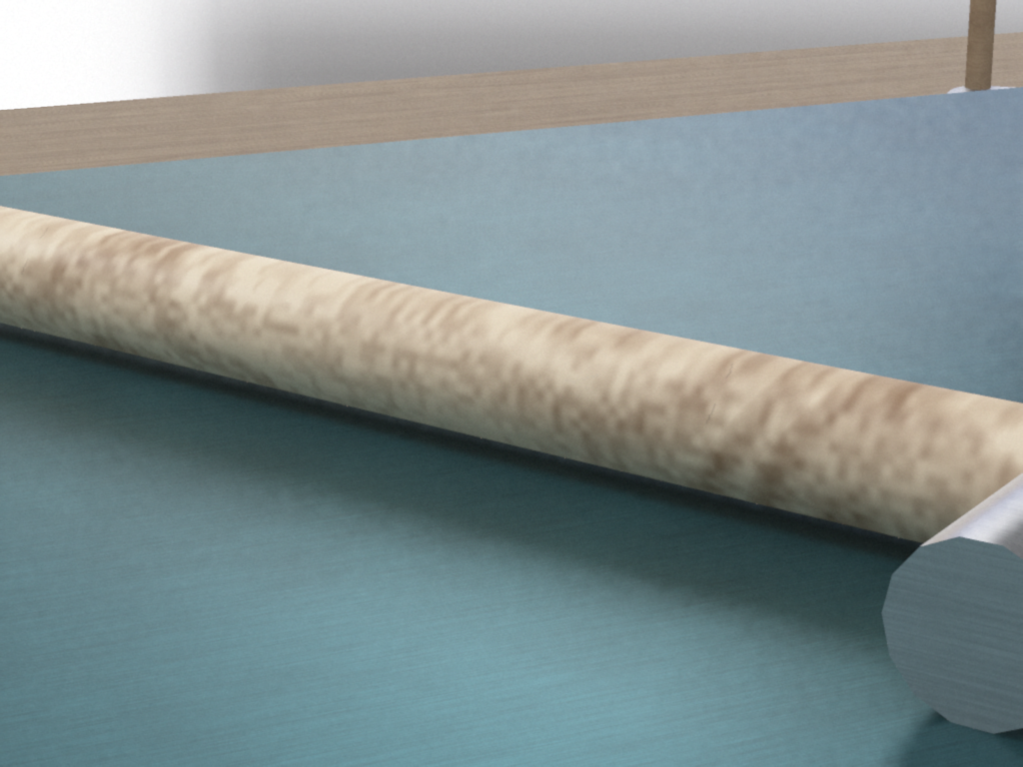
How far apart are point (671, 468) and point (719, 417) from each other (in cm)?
1.4

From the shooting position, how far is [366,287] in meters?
0.389

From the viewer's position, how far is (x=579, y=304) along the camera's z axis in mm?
470

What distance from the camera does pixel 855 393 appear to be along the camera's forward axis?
331 mm

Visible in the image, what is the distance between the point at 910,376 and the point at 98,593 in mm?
177

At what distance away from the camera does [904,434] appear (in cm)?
32.2

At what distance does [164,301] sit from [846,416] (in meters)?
0.147

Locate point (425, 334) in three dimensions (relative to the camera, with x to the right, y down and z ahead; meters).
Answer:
(-0.015, -0.009, 0.375)

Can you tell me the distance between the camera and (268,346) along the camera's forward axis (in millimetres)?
394

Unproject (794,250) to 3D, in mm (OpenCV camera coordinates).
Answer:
(70, -33, 515)

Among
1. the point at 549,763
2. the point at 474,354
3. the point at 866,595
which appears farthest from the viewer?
the point at 474,354

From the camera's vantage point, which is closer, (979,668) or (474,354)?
(979,668)

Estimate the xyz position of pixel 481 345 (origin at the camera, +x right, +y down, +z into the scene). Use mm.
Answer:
(-5, -7, 368)

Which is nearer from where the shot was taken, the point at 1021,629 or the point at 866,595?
the point at 1021,629

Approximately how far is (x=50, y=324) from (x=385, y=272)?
3.66 inches

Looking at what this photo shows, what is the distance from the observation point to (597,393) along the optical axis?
0.352 m

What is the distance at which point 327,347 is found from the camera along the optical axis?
0.386 meters

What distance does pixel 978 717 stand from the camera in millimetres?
274

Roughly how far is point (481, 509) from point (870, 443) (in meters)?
0.067

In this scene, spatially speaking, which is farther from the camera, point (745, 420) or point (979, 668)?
point (745, 420)

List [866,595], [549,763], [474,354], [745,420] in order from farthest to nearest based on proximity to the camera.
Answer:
1. [474,354]
2. [745,420]
3. [866,595]
4. [549,763]

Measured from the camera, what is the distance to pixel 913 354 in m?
0.433

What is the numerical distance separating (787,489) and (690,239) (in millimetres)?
199
